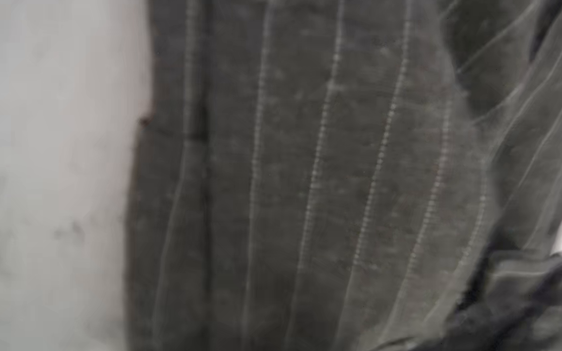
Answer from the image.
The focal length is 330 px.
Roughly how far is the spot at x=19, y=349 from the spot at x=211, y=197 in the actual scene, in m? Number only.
0.046
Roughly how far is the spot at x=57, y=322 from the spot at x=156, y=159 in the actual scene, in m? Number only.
0.037
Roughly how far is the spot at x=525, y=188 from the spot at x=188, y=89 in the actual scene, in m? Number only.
0.141
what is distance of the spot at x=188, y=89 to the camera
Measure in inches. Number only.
2.7
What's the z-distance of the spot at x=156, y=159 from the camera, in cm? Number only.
7.0
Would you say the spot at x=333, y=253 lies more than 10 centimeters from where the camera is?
no
